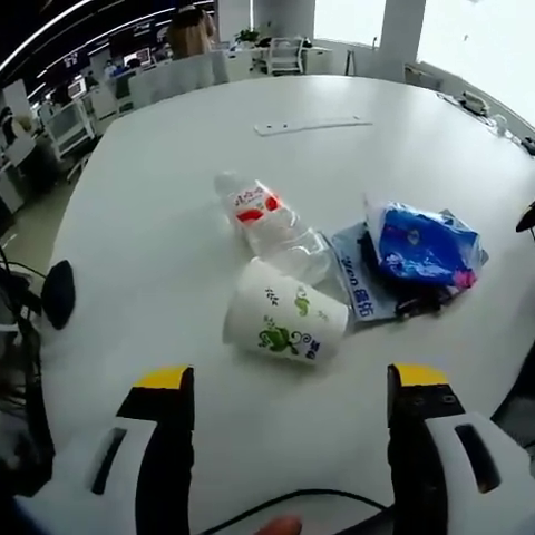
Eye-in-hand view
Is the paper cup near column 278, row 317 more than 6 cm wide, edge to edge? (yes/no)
Yes.
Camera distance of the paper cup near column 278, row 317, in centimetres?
15.6 cm.
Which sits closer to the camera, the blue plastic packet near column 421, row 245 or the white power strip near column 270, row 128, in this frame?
The blue plastic packet.
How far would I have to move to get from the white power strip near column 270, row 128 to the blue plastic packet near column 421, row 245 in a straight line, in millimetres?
387 mm.
